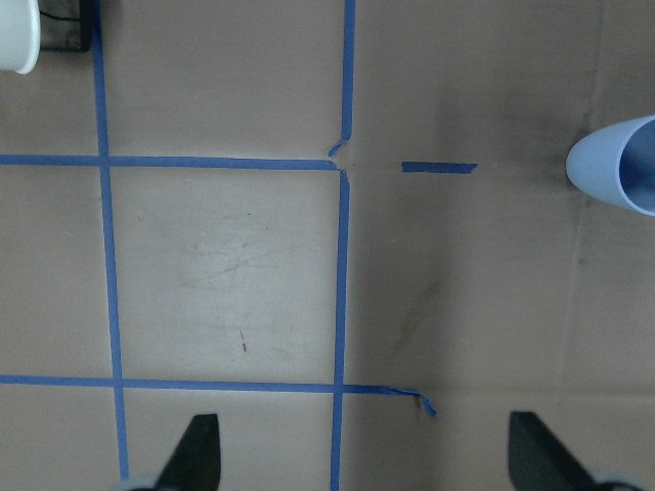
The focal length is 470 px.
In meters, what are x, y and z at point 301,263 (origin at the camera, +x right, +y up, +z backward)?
(-0.032, -0.019, -0.489)

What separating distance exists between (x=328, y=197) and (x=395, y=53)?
0.151m

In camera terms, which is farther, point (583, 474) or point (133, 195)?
point (133, 195)

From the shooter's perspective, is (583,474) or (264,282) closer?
(583,474)

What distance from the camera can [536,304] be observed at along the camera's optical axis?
0.493 metres

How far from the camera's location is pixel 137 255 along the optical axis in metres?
0.490

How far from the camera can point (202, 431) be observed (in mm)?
131

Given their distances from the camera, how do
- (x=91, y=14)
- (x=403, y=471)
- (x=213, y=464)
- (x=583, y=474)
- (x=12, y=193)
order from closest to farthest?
1. (x=583, y=474)
2. (x=213, y=464)
3. (x=91, y=14)
4. (x=12, y=193)
5. (x=403, y=471)

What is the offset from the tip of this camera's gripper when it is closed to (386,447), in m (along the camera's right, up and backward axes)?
(0.049, -0.168, -0.367)

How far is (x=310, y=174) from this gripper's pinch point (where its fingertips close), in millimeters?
338

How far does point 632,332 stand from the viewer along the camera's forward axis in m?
0.498

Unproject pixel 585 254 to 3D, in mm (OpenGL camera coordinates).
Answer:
(259, -10, -483)

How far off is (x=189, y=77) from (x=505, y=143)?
0.312 meters

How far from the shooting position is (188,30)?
44.7cm

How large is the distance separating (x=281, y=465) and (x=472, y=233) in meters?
0.333

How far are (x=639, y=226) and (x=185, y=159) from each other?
460 mm

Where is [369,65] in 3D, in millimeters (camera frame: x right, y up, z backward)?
(36, 171, -451)

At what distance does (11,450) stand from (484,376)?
21.16 inches

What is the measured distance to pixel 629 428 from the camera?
1.701 feet

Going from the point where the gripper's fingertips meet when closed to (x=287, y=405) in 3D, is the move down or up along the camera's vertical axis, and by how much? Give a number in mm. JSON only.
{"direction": "down", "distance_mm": 118}

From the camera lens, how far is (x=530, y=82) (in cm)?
45.2

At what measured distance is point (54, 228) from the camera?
0.485 m

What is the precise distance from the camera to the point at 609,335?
1.636 ft

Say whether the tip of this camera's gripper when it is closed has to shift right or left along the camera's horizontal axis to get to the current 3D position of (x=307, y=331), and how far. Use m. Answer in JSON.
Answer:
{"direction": "left", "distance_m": 0.038}

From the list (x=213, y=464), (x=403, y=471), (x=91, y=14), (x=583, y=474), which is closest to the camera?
(x=583, y=474)

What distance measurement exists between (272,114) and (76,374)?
0.354 meters

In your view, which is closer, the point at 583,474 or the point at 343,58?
the point at 583,474
